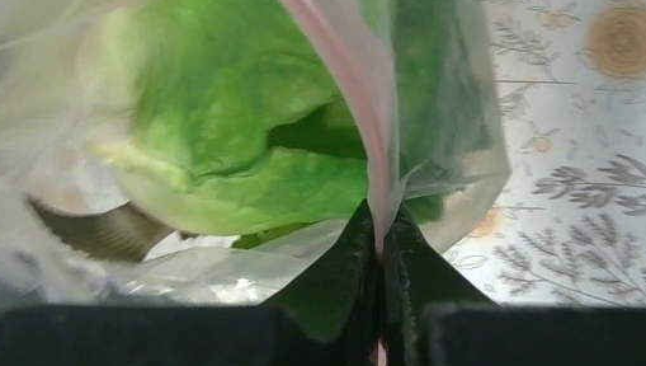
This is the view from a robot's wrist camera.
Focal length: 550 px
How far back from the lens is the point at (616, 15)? 29.6 cm, roughly.
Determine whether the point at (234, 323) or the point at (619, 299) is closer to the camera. It looks like the point at (234, 323) is nearer.
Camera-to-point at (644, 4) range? Depth: 28.9 cm.
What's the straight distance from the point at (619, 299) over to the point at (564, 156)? The distance is about 9.4 cm.
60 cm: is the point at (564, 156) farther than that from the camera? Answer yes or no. No
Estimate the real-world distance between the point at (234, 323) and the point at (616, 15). Estimated: 33.2 cm.
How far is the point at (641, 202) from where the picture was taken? 30.8 cm from the camera.
